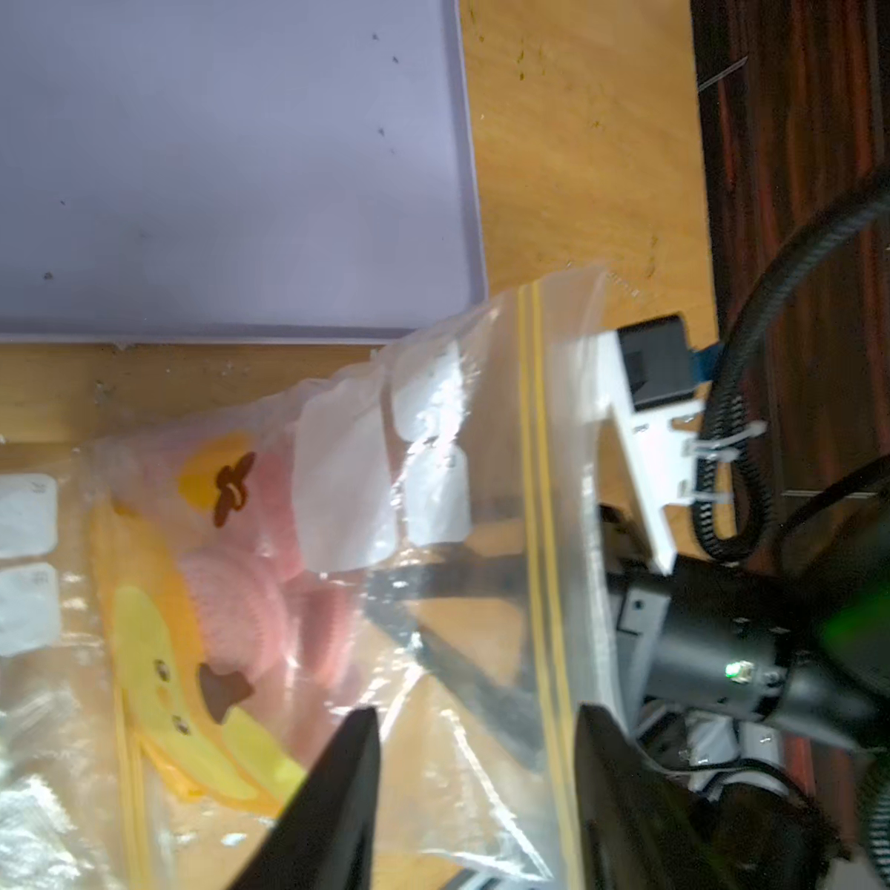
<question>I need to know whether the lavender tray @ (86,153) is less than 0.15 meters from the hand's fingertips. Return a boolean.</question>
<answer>false</answer>
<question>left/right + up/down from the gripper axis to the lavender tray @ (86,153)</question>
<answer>0.156 meters left and 0.098 meters up</answer>
